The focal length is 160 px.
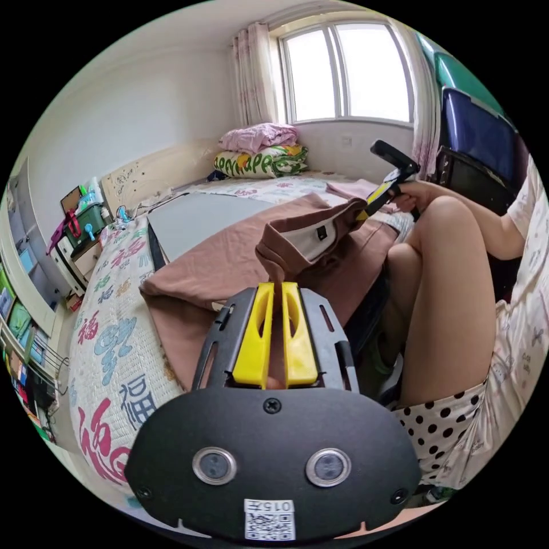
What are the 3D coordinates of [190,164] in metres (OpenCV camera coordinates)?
(-1.428, -1.871, 1.981)

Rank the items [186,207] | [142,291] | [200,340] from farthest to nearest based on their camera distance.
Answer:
[186,207] > [142,291] > [200,340]

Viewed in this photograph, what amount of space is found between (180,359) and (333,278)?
1.200ft

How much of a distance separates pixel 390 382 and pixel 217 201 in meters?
1.525

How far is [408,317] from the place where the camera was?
0.425 meters

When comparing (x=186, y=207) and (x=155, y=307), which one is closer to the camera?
(x=155, y=307)

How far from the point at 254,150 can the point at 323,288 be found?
188.4 centimetres

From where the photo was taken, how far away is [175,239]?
617 mm

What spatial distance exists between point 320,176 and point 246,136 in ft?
3.242

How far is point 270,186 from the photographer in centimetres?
123.3

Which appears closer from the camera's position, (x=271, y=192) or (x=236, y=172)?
(x=271, y=192)

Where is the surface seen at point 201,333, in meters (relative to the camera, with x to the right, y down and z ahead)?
(-0.160, 0.110, 0.299)

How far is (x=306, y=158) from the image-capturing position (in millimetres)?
1776

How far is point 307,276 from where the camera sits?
35.7cm

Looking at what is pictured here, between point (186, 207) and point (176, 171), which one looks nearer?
point (186, 207)

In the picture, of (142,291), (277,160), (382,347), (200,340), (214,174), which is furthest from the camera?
(214,174)

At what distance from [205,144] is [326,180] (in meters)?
2.229

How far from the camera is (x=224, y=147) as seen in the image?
1.781m

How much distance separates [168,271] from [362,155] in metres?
2.028

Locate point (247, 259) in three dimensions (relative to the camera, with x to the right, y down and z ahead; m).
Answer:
(-0.080, -0.054, 0.416)

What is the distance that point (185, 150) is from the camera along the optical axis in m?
1.816

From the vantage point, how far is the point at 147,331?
0.320 metres

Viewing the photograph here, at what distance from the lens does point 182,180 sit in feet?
6.606
